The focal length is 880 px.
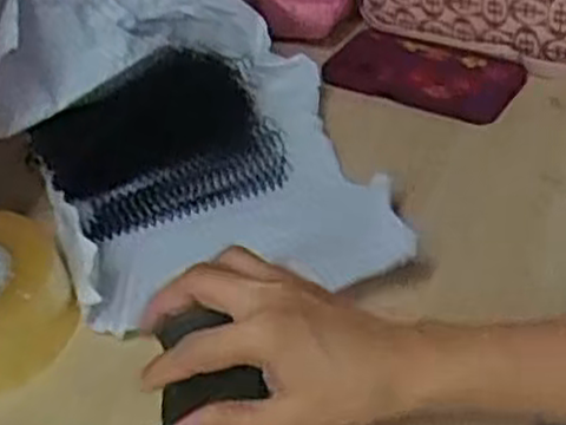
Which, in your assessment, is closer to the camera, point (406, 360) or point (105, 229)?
point (406, 360)

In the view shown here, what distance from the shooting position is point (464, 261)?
58.9 cm

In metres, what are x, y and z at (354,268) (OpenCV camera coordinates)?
(0.046, 0.036, 0.557)

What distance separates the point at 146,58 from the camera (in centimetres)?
69.7

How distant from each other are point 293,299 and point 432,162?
0.250m

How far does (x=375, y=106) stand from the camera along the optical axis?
2.411 feet

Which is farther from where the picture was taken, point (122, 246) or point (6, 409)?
point (122, 246)

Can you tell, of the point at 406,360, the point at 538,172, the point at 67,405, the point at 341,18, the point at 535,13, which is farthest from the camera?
the point at 341,18

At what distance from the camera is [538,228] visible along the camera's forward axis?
1.962 feet

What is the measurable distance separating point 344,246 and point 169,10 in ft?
0.883

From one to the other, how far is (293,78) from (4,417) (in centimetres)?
34.9

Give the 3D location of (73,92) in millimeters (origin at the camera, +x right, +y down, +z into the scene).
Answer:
(-155, -90, 683)

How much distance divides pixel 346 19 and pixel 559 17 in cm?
20.5

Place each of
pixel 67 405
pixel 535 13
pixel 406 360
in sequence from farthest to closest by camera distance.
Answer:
pixel 535 13 > pixel 67 405 > pixel 406 360

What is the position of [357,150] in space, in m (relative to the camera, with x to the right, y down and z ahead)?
(0.058, -0.048, 0.676)

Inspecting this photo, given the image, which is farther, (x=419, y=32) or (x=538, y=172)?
(x=419, y=32)

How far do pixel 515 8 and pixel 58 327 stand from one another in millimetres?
453

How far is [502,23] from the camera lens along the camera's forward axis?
2.483 ft

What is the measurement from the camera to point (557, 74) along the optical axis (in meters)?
0.733

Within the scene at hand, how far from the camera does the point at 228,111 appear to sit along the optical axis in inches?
28.41

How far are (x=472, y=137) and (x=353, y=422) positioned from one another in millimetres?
323

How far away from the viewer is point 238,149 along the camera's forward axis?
0.717 metres

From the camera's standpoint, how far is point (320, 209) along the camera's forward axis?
63.8cm
